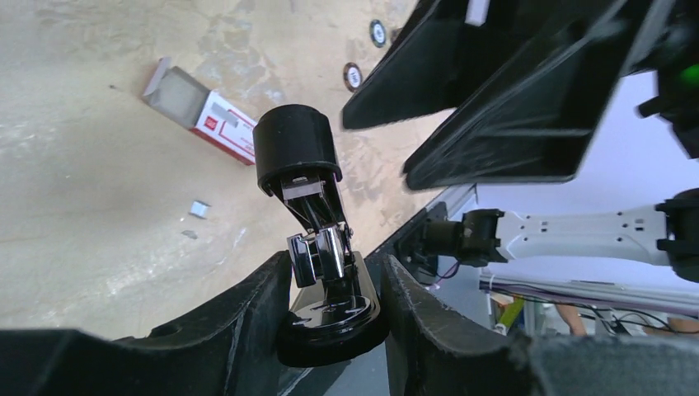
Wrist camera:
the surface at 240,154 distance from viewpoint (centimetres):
33
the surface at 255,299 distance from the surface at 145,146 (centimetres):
23
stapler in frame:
yes
